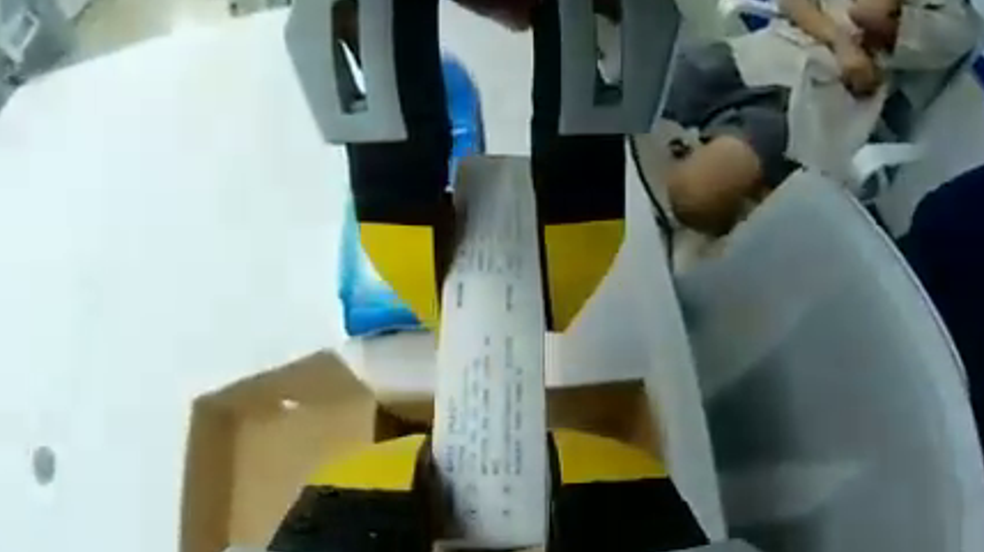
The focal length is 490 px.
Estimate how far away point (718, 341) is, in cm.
35.1
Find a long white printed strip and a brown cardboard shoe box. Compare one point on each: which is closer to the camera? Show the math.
Long white printed strip: pixel (488, 433), depth: about 11.2 cm
Brown cardboard shoe box: pixel (265, 431), depth: about 29.0 cm
Compare the depths: 11.2 < 29.0
Answer: long white printed strip
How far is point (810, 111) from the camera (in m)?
0.829
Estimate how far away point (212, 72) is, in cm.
58.8
